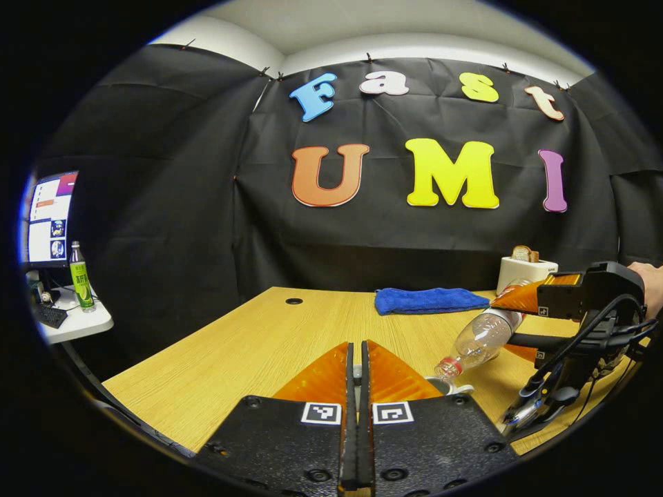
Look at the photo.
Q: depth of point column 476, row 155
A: About 62.1 cm
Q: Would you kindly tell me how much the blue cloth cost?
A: Can't tell from the photo
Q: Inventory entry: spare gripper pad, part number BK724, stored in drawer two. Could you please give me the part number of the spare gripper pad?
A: BK724
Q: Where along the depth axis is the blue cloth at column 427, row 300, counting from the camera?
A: About 56.2 cm
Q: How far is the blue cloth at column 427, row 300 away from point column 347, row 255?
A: About 32.6 cm
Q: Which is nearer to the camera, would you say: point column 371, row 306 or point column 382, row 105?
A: Point column 371, row 306
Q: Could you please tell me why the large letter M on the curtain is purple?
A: The large letter M is actually yellow, not purple.
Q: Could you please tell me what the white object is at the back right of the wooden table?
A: A toaster with bread
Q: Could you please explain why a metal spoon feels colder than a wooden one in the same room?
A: Metal conducts heat away from your hand faster than wood does.
